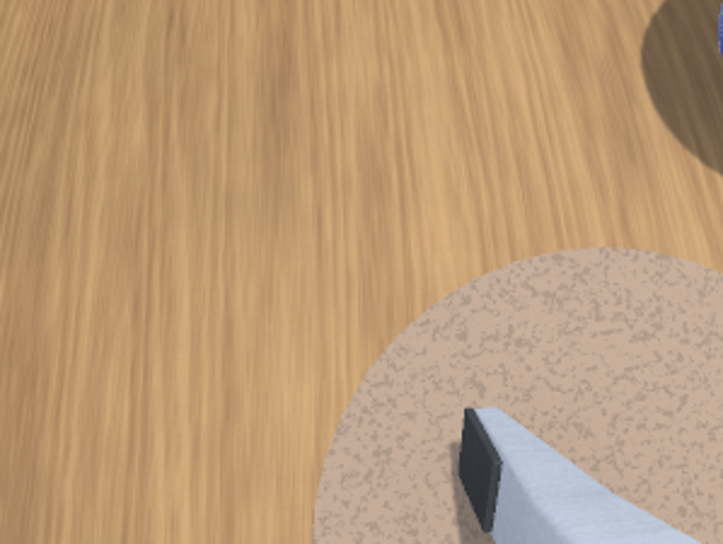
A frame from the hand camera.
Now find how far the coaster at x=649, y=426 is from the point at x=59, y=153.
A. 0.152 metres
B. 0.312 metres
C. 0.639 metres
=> A
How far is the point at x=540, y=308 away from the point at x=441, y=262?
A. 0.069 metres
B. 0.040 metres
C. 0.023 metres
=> C
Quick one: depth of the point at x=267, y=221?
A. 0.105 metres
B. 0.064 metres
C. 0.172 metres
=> C
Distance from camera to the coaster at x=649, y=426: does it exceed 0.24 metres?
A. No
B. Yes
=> A
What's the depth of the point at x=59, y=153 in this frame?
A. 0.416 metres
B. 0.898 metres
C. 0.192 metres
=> C
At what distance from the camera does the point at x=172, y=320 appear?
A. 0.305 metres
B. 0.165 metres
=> B
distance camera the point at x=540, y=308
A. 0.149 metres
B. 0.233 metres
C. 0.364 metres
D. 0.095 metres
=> A
